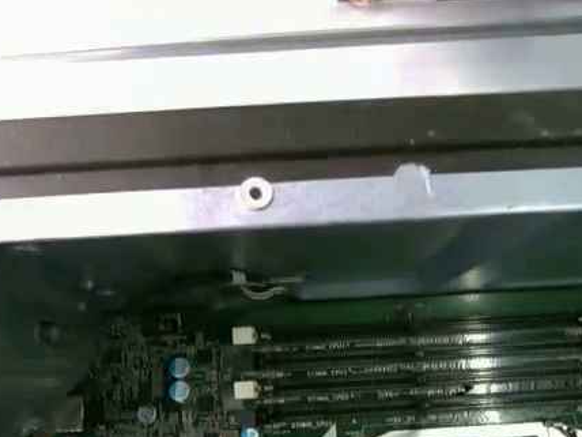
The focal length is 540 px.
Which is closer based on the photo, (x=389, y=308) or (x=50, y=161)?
(x=50, y=161)

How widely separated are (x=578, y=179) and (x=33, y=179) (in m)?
0.081

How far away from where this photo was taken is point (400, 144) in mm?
81

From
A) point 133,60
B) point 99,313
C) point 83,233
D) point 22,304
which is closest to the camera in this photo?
point 83,233

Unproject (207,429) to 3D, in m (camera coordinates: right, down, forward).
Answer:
(-0.034, 0.085, 0.209)

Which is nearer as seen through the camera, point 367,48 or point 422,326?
point 422,326

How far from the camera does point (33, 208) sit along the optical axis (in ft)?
0.250

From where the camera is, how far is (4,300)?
0.365 feet

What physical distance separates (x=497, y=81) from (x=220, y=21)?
142 mm

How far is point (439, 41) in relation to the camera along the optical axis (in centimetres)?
28.8

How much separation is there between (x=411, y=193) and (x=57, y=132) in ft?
0.174

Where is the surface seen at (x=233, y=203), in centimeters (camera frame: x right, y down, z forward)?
(-0.8, -0.2, 7.9)

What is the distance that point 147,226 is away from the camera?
0.077 m

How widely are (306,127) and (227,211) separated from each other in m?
0.017

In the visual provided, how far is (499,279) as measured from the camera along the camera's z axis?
0.210 meters

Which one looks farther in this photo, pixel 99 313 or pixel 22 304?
pixel 99 313

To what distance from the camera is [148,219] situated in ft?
0.254

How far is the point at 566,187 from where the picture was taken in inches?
3.23

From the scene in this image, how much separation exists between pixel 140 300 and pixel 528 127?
5.62 inches

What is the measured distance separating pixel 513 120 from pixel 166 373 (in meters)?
0.174

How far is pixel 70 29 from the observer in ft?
0.900

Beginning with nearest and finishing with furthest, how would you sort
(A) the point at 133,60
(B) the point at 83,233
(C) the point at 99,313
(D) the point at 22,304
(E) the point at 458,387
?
(B) the point at 83,233
(D) the point at 22,304
(C) the point at 99,313
(E) the point at 458,387
(A) the point at 133,60

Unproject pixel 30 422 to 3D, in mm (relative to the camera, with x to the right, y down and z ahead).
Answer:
(-73, 57, 143)
